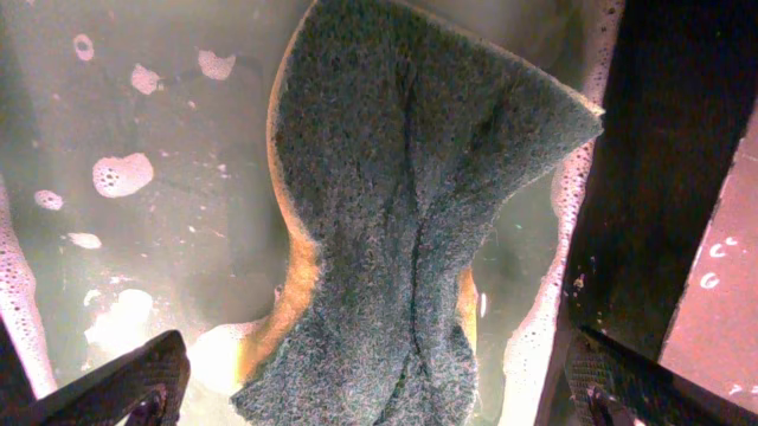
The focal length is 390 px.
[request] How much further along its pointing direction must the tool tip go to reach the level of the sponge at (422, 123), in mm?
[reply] 17 millimeters
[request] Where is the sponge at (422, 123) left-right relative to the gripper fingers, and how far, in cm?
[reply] 1.1 centimeters to the right
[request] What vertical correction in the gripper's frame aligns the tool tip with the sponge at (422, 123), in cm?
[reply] 5.2 centimeters up
